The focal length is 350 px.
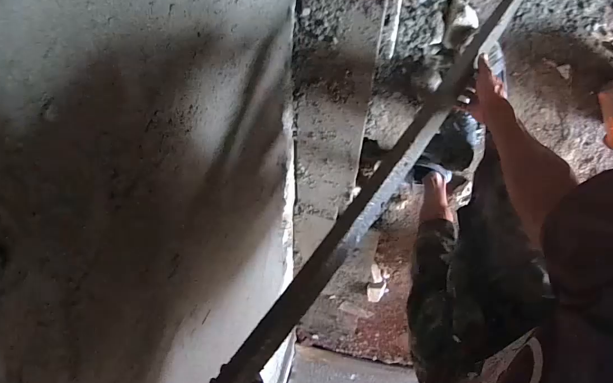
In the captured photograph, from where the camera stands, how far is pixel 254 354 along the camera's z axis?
16.71 inches

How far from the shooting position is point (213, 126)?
529mm

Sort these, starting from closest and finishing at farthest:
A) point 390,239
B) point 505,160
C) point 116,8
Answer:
point 116,8
point 505,160
point 390,239

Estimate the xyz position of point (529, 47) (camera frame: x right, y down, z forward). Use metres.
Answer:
(0.635, -0.417, 0.781)

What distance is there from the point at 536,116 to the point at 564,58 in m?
0.227

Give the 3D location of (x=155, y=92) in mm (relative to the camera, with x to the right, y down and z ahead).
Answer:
(-179, -107, 359)

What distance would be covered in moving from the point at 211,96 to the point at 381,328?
1856mm

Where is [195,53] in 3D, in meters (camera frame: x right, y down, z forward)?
(-0.153, -0.175, 0.412)

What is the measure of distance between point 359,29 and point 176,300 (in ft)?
2.425

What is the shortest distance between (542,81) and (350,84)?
23.83 inches

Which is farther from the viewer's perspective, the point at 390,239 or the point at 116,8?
the point at 390,239

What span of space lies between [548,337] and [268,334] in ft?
1.092

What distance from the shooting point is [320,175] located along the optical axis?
1.289 meters

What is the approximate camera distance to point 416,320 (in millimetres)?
627

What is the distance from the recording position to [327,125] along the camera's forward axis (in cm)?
110.3

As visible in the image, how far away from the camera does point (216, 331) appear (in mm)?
725

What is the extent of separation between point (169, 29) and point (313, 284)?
35.8 centimetres

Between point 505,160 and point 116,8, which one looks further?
point 505,160

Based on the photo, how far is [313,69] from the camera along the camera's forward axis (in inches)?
37.39

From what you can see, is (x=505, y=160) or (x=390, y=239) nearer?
(x=505, y=160)

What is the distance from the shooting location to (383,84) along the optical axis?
1010 millimetres

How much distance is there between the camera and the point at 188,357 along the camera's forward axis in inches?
22.86

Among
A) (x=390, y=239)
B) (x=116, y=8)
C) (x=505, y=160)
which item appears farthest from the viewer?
(x=390, y=239)
